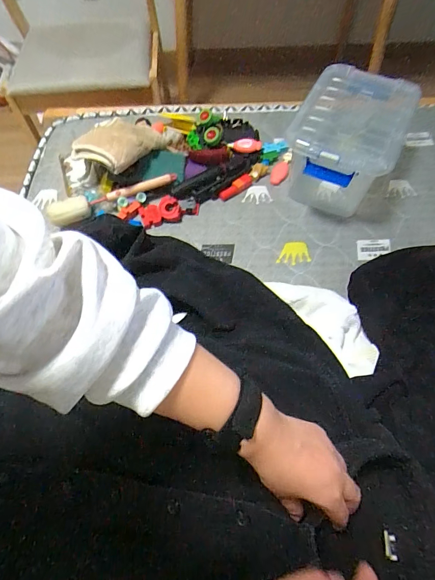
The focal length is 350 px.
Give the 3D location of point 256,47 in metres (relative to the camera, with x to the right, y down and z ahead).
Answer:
(0.173, -1.078, 1.542)

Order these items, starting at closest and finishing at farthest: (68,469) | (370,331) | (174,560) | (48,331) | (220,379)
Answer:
1. (48,331)
2. (220,379)
3. (174,560)
4. (68,469)
5. (370,331)

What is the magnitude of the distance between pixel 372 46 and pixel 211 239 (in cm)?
133.0

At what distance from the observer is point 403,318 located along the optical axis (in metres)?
0.59

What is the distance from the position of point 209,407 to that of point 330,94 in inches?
26.17

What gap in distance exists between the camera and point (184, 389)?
271 millimetres

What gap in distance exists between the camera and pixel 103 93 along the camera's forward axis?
112.5cm

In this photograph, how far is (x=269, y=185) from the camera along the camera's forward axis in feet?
2.52

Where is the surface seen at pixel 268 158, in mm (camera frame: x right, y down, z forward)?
(117, -300, 793)

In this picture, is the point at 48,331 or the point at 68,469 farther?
the point at 68,469

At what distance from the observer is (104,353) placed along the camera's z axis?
22.7cm

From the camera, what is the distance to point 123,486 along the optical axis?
20.69 inches

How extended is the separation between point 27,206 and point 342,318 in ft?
1.58

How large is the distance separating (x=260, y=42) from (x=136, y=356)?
1737 mm

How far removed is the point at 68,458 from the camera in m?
0.53

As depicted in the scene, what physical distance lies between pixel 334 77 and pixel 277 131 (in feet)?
0.59

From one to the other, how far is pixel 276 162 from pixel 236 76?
115.9 cm

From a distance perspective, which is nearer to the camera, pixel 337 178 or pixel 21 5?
pixel 337 178

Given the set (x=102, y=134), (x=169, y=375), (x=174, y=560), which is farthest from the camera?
(x=102, y=134)

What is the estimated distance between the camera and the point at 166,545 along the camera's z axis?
0.48m

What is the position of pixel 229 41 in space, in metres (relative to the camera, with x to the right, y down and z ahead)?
(0.056, -1.121, 1.564)

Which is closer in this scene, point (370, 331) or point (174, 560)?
point (174, 560)

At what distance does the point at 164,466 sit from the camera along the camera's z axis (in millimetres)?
539
